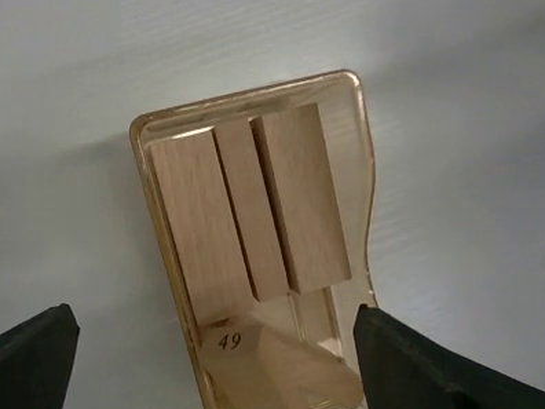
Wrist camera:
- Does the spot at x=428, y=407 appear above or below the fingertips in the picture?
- The spot at x=428, y=407 appears below the fingertips in the picture.
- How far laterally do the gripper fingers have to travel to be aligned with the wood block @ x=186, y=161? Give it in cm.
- It's 1.2cm left.
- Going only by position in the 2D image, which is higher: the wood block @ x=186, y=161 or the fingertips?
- The wood block @ x=186, y=161 is higher in the 2D image.
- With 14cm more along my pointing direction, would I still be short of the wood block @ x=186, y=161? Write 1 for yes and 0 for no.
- 0
